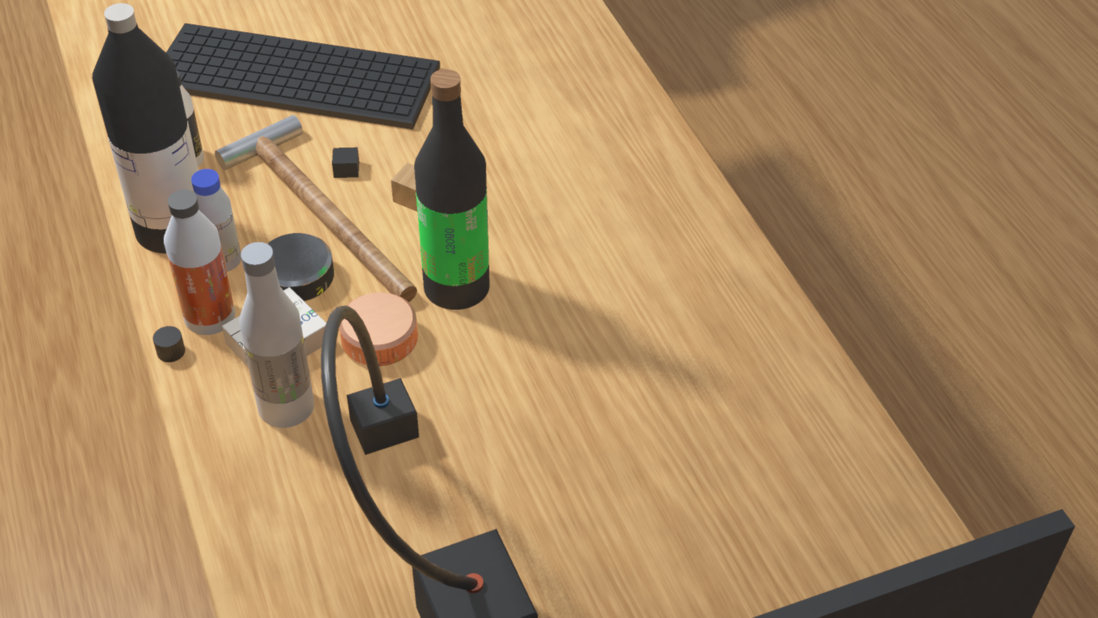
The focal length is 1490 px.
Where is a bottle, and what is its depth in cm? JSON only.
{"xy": [274, 343], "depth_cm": 147.6}
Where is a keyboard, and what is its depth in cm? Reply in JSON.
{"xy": [302, 75], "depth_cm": 194.2}
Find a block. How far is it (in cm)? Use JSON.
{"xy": [345, 162], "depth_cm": 181.9}
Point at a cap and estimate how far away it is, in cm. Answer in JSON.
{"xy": [169, 343], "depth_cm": 161.6}
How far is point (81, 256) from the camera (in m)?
2.779
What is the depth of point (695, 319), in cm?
168.2
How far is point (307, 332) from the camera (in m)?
1.623
